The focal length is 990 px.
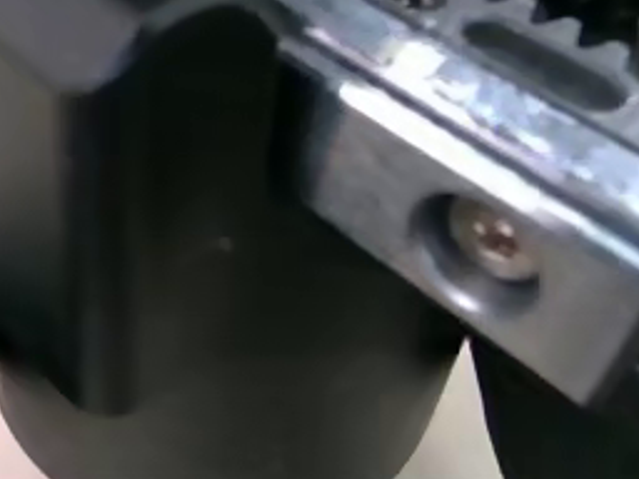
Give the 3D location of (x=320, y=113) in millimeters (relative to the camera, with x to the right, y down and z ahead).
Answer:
(0, -7, 54)

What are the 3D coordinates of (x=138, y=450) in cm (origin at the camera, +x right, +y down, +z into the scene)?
(-1.4, 1.6, 7.7)

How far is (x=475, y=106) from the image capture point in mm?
53

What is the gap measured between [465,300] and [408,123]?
11 millimetres

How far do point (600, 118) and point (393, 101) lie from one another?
0.035ft

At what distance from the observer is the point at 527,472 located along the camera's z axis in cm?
8.4

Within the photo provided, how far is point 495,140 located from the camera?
0.052 metres

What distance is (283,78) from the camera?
0.176 ft

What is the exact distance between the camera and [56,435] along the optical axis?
0.080 meters

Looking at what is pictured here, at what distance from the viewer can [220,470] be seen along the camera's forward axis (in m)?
0.081

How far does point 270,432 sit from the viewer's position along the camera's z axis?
0.078 meters

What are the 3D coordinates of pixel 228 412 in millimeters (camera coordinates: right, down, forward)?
(-7, 12, 73)

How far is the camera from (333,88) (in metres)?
0.053

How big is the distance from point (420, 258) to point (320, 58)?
1.2cm

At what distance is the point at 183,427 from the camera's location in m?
0.073
